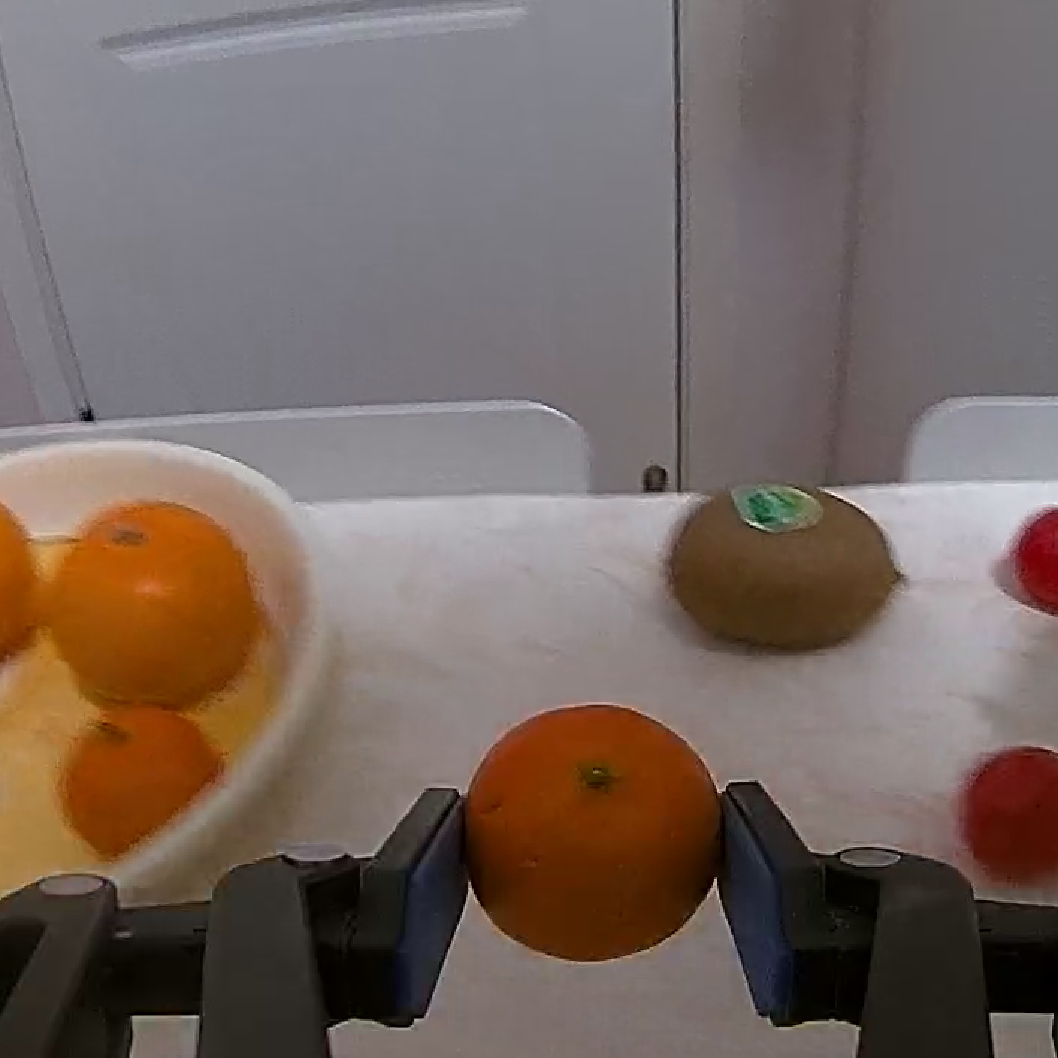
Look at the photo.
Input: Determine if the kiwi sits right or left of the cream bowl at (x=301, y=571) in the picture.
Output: right
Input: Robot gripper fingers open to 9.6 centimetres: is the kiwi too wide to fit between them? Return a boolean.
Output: false
